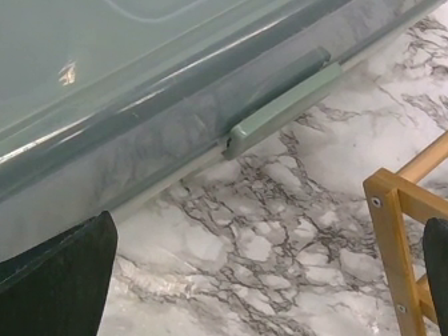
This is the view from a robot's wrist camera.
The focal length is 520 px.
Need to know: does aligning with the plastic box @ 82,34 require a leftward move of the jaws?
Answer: Yes
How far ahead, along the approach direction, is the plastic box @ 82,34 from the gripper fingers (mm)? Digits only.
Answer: 108
